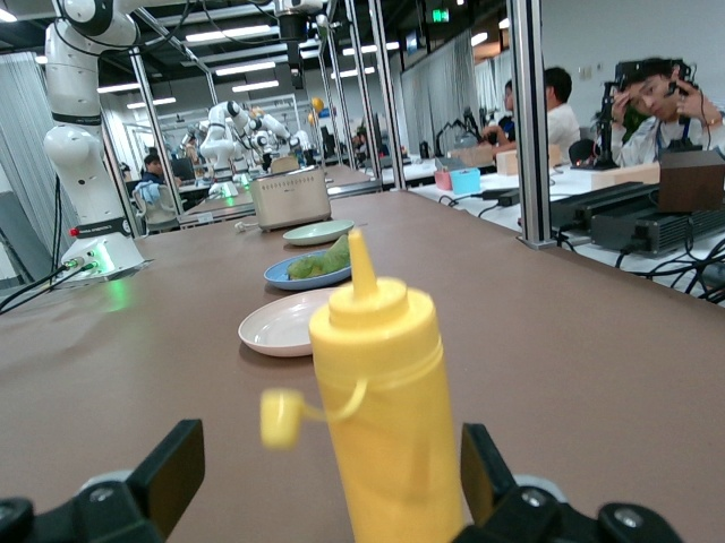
| distance between the surface at 645,263 and the surface at 295,172 (centimeters) | 103.7 |
| camera distance the surface at 295,172 minus the surface at 614,318 (centimeters) | 90.5 |
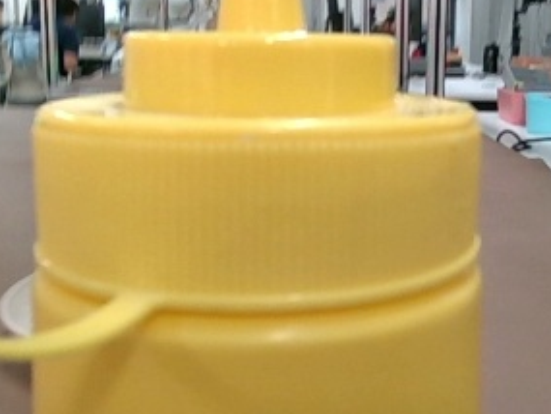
| distance between the surface at 474,206 and the surface at 64,343 (centimeters) | 5.1 |
